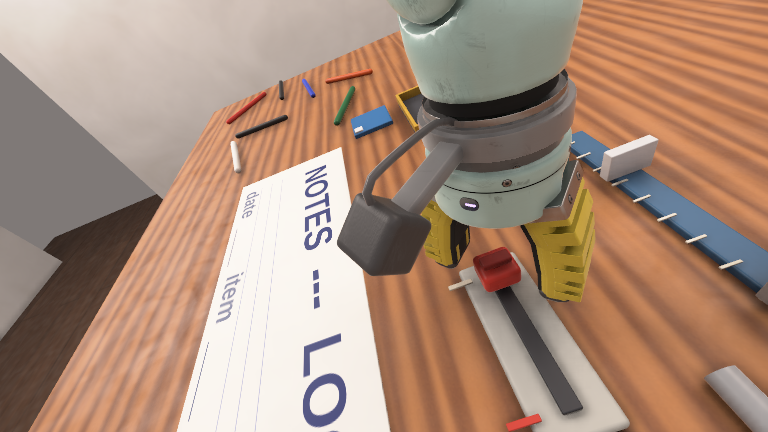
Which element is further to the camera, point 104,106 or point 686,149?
point 104,106

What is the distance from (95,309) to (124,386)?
1.990m

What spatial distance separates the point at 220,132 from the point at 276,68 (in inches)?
43.25

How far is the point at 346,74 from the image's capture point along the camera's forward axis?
0.723 meters

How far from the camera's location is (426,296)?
0.268 m

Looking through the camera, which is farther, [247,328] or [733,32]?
[733,32]

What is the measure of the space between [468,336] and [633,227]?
0.529 feet

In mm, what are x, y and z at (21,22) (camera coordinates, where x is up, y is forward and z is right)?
(859, 1374, -1610)

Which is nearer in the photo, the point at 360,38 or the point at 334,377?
the point at 334,377

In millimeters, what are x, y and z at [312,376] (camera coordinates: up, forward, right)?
(-130, 250, -58)

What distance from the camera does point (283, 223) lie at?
1.344 feet

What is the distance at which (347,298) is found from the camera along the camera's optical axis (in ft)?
0.957

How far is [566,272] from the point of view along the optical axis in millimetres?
170

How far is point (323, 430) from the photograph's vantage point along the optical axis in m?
0.219

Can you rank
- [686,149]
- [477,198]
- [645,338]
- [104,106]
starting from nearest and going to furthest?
[477,198]
[645,338]
[686,149]
[104,106]

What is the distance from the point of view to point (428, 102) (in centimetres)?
15.7

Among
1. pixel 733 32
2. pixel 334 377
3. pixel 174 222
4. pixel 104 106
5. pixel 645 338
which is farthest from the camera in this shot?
pixel 104 106

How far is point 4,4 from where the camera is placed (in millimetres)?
1327

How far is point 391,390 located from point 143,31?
1973 mm

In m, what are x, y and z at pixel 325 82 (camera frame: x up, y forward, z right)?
(0.333, 0.772, -0.146)

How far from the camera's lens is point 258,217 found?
0.440m

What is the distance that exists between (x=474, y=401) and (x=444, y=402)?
0.020 metres

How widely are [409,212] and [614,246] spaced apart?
0.217m
